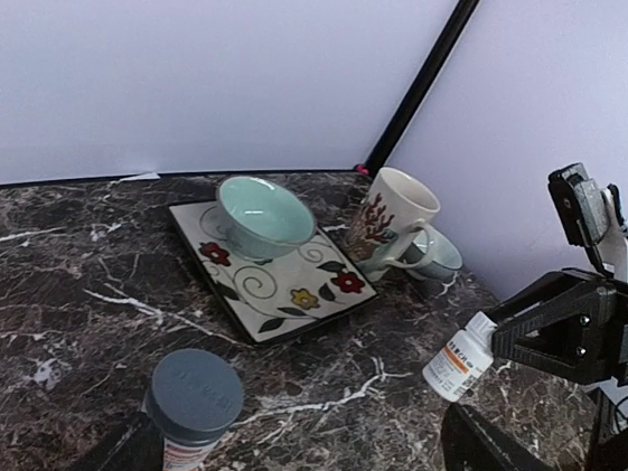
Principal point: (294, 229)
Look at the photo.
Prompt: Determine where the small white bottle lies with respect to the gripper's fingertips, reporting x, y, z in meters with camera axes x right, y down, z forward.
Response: (0.106, 0.027, 0.128)

